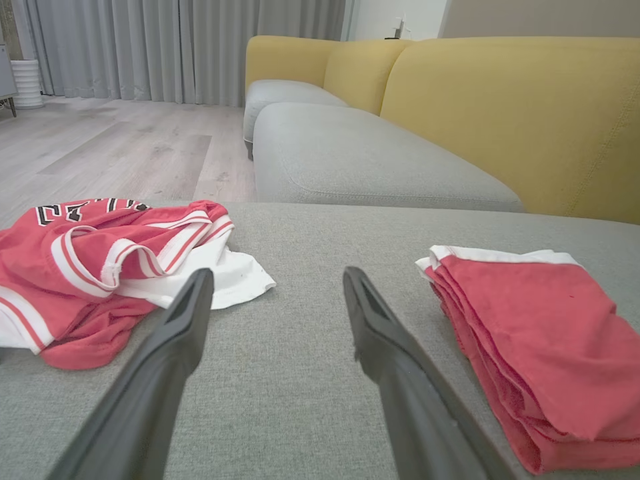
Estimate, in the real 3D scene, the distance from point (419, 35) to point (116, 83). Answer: 2.97 metres
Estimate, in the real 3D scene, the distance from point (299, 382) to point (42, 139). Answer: 2.44 metres
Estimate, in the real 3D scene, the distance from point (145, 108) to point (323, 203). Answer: 3.03 metres
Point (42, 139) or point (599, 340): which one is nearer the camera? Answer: It looks like point (599, 340) is nearer.
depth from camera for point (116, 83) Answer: 3.17 metres from the camera.
